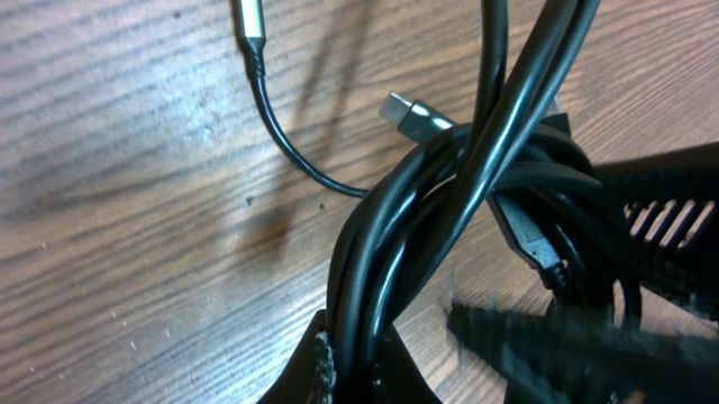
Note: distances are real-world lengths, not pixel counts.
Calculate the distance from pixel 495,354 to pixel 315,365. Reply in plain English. In the real scene, pixel 495,354 and pixel 315,365 are separated by 50 mm, point to point.
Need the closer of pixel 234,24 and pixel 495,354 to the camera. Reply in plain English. Between pixel 495,354 and pixel 234,24, the nearer to the camera turns out to be pixel 495,354.
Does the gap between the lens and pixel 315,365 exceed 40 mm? yes
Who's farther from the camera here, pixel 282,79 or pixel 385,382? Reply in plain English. Depth comparison of pixel 282,79 and pixel 385,382: the farther is pixel 282,79.
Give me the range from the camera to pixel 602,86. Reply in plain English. The camera is separated from pixel 602,86 by 272 mm.
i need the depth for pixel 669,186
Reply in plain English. The depth of pixel 669,186 is 107 mm.
